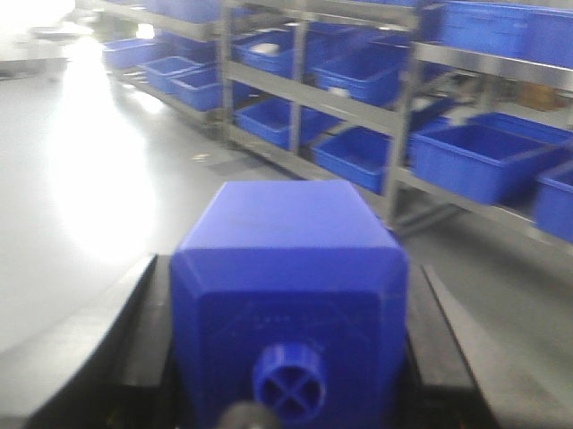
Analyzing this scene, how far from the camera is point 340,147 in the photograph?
2283 mm

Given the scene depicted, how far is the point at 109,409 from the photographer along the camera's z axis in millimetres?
76

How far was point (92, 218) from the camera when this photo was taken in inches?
88.35

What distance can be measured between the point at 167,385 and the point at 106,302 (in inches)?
0.83

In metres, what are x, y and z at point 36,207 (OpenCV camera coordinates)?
(-1.194, 0.067, 2.222)

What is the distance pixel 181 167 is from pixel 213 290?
276.9cm

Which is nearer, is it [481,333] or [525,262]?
[481,333]

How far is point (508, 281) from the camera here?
182.2 cm

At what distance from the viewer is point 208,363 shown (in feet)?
0.257

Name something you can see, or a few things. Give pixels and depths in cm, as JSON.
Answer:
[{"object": "small round cross-marked knob", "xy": [288, 382], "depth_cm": 7.5}]

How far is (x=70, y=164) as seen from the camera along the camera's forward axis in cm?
276.0

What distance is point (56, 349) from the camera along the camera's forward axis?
7.3 centimetres

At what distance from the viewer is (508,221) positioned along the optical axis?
1472 millimetres

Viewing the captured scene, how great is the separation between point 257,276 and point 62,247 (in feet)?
6.989

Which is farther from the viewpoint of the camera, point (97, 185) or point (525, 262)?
point (97, 185)

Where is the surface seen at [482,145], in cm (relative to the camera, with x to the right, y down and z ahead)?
(87.9, -21.0, 189.5)

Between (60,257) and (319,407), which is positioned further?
(60,257)

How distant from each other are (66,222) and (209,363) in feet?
7.668
